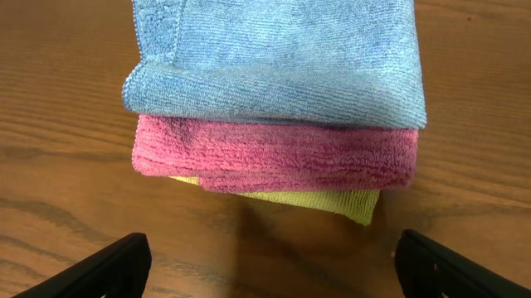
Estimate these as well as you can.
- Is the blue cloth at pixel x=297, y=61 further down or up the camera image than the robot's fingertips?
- In the camera image, the blue cloth at pixel x=297, y=61 appears further up.
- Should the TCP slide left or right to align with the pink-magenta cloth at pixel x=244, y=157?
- Left, as far as I can tell.
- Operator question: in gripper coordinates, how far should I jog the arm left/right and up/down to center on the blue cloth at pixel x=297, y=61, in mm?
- Shift 16 millimetres to the right and 52 millimetres up.
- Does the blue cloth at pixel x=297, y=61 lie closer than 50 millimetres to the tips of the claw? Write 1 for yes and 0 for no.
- 0
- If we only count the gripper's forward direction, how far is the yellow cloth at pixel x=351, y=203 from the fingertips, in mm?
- 61 millimetres from the fingertips.
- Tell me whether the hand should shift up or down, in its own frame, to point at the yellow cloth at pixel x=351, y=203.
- Move down.
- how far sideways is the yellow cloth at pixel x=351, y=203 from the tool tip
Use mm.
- Should be 51 millimetres to the right.
